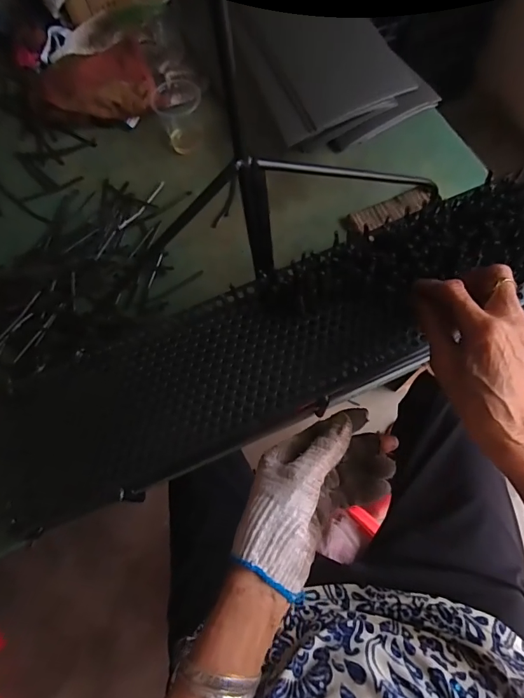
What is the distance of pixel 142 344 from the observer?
15.79 inches

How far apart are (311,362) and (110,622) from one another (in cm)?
85.8

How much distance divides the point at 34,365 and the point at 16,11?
0.63m

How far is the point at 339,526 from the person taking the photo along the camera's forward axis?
539 millimetres

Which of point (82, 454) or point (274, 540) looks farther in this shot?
point (82, 454)

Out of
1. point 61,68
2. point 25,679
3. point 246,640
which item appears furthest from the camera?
point 25,679

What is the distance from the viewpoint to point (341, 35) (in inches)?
23.41

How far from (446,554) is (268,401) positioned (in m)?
0.28

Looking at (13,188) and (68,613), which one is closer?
(13,188)

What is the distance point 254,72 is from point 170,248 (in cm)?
29.0

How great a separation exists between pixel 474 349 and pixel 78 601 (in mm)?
995

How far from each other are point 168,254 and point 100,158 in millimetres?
202

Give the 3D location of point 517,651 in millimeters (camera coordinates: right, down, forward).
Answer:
(239, 283, 379)

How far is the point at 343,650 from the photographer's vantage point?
1.127 feet

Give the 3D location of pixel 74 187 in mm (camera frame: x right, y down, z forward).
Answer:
(-263, -227, 568)

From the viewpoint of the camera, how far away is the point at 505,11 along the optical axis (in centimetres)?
114.4

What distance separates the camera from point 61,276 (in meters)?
0.52

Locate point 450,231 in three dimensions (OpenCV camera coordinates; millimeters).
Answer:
(180, -113, 386)

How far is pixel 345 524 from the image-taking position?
1.784 ft

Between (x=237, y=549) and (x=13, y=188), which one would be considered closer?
(x=237, y=549)

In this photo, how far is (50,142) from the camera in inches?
23.86

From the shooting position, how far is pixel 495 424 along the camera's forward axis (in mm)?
292

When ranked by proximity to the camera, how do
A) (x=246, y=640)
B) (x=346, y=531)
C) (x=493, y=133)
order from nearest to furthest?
(x=246, y=640)
(x=346, y=531)
(x=493, y=133)
